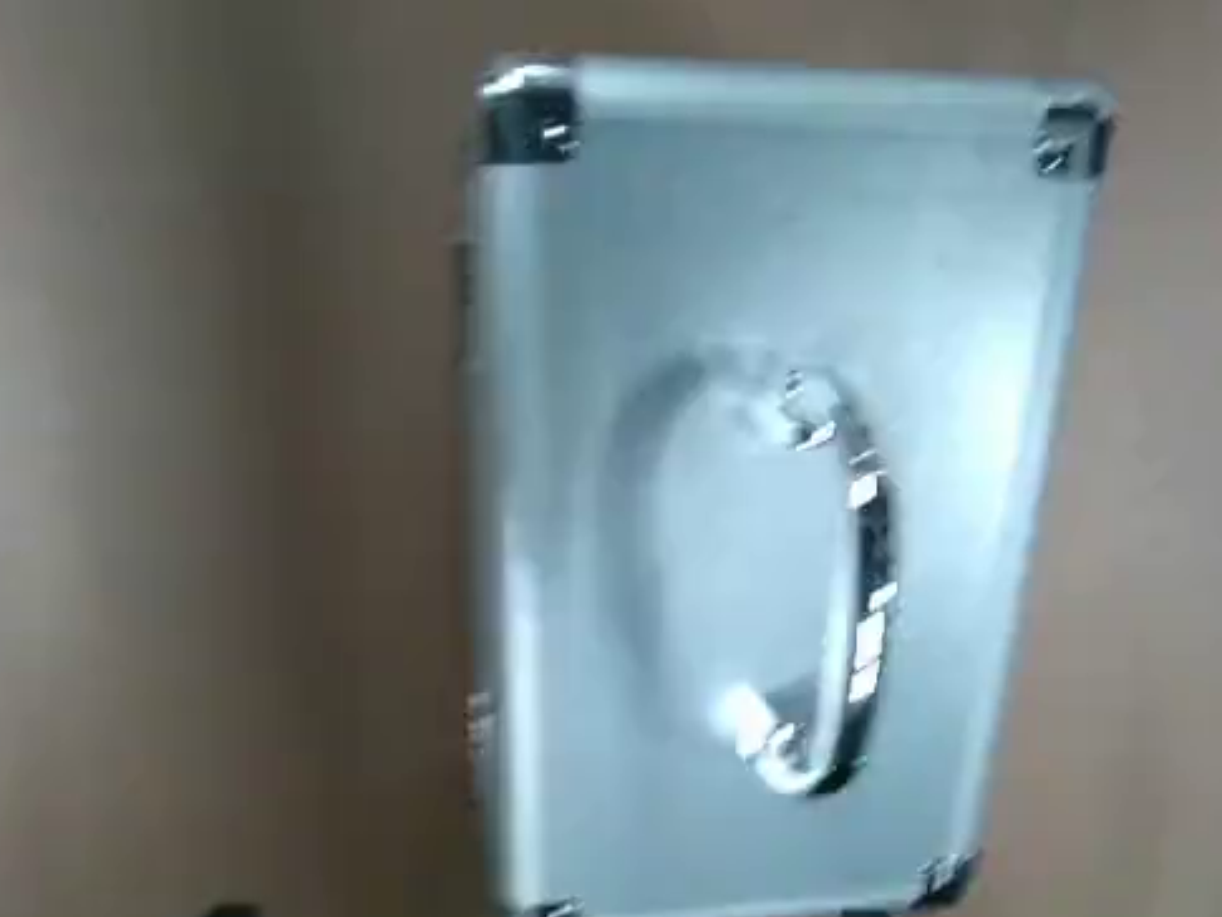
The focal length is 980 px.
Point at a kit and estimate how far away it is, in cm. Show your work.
Location: (769, 492)
Endpoints: (471, 499), (1034, 531)
Span in pixels = √((1034 − 471)² + (531 − 499)²) = 564 px
Real span ≈ 15.9 cm
Distance from the camera = focal length × real span ÷ span in pixels = 980 × 15.9 ÷ 564 = 27.6 cm
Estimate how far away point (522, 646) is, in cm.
26.7
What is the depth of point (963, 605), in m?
0.28
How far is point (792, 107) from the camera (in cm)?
22.3
